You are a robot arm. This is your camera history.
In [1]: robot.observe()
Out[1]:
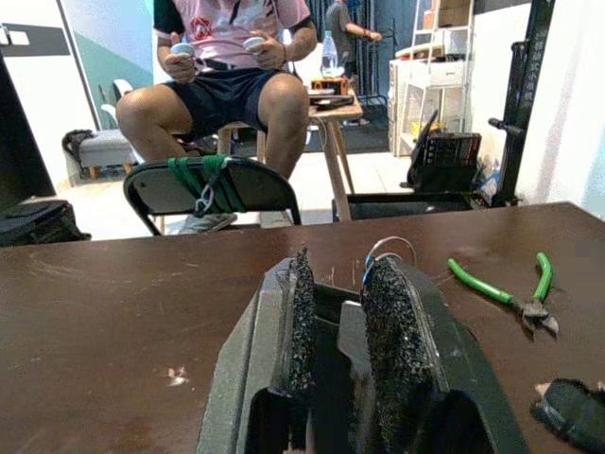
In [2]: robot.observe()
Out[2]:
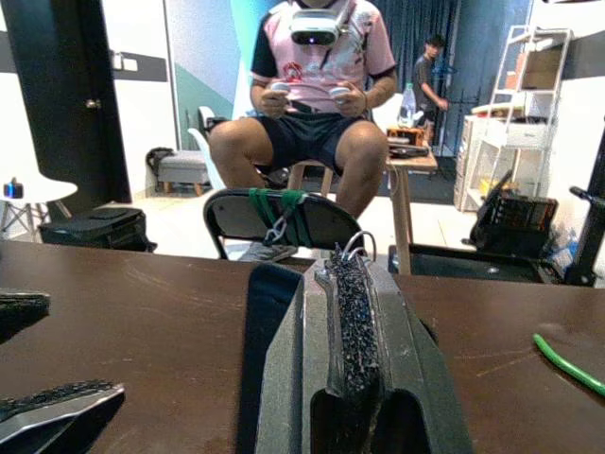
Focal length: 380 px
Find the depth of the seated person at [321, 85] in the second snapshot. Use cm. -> 115.5 cm
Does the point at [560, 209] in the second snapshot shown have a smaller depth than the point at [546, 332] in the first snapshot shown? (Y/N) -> N
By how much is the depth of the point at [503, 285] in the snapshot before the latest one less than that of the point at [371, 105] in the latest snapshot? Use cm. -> 77.9 cm
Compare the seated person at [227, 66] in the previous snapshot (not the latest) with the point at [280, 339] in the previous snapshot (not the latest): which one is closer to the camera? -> the point at [280, 339] in the previous snapshot (not the latest)
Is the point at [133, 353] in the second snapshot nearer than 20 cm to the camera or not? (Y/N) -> N
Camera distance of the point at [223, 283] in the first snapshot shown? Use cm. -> 41.3 cm
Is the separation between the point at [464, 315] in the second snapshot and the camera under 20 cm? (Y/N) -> N
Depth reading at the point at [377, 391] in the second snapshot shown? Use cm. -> 6.4 cm
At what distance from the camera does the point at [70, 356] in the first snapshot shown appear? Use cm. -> 33.4 cm
